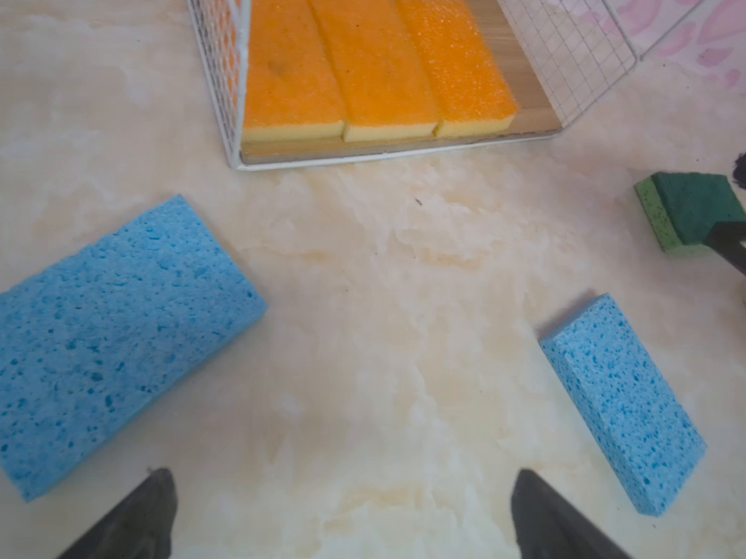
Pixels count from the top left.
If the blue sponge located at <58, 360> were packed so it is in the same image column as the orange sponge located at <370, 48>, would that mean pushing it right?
yes
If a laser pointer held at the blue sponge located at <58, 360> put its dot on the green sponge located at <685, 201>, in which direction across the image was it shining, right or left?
right
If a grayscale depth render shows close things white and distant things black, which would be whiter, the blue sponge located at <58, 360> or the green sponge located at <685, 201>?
the blue sponge
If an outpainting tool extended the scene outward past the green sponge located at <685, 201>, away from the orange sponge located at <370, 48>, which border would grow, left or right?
right
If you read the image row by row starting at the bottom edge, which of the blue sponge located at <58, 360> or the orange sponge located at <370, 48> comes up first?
the blue sponge
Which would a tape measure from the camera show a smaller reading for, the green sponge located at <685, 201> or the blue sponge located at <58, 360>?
the blue sponge
